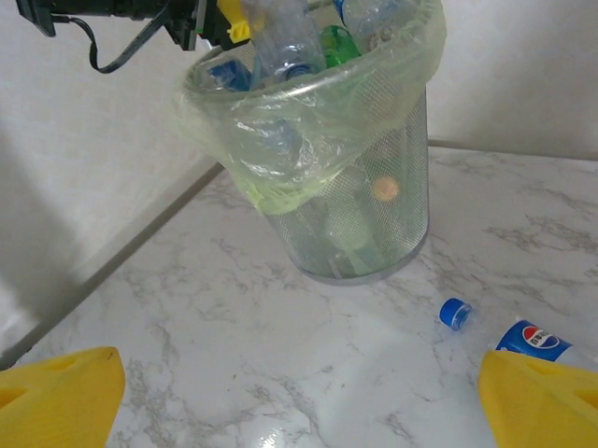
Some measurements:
[request] Were the blue cap at pixel (455,312) and the bottle at pixel (285,36) swapped, would the camera then see the blue cap at pixel (455,312) to the left or right of the bottle at pixel (285,36)?
[reply] Left
[request] To shift a digital zoom from framing the blue cap at pixel (455,312) to framing the bottle at pixel (285,36), which horizontal direction must the view pan in the image, left or right?
[reply] Left
[request] If a banner gradually covered the image from the bottom up, which of the blue cap at pixel (455,312) or the bottle at pixel (285,36) would be hidden first?
[reply] The blue cap
